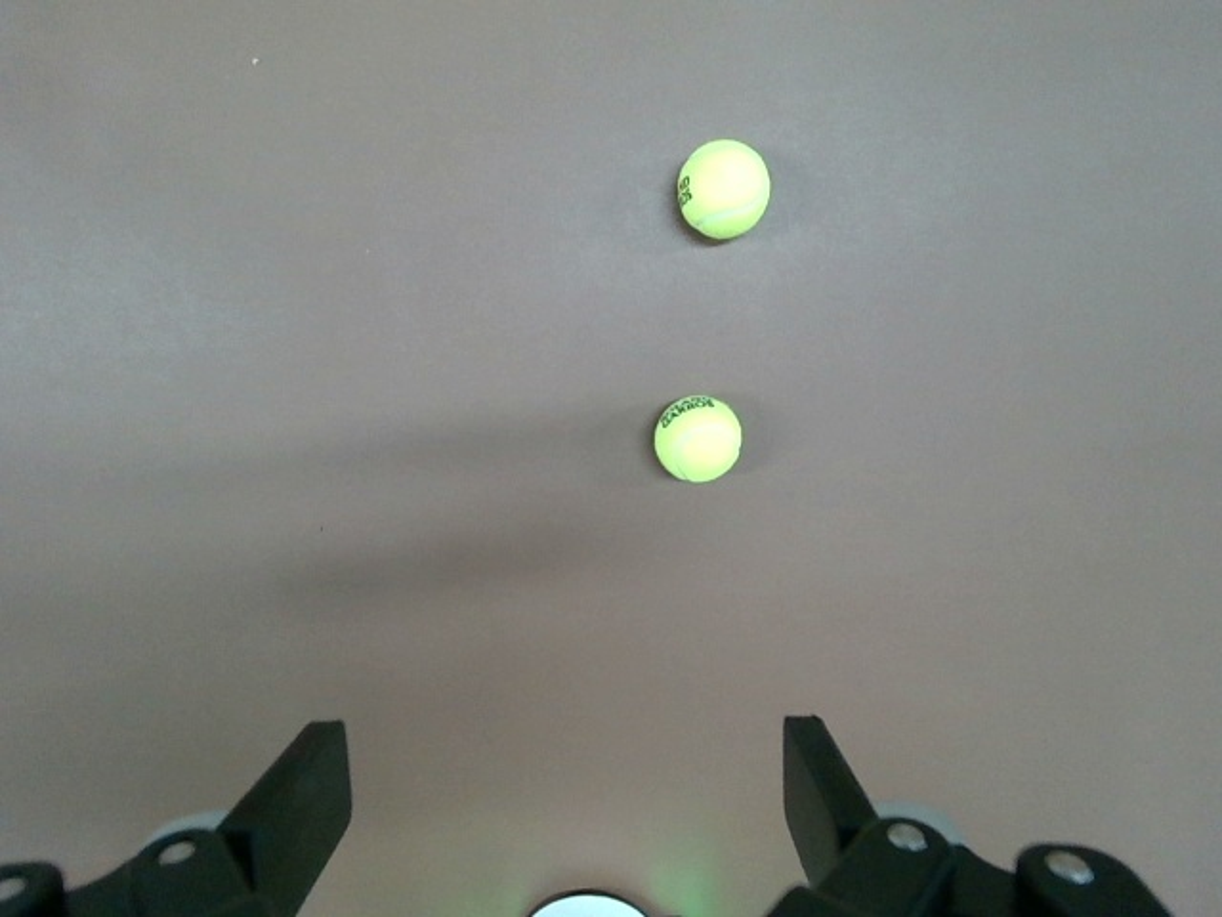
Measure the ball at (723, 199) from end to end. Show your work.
True size: about 6.8 cm
Edge pixels: (723, 140), (723, 239)
Apparent size = 239 - 140 = 99 px
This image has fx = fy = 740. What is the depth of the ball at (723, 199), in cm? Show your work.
Depth = focal length * true size / apparent size = 740 * 6.8 / 99 = 50.8 cm
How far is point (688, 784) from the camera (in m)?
0.69
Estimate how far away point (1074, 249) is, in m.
0.58
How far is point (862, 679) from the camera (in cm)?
66.2
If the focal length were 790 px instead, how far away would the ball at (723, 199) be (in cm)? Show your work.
Depth = focal length * true size / apparent size = 790 * 6.8 / 99 = 54.3 cm
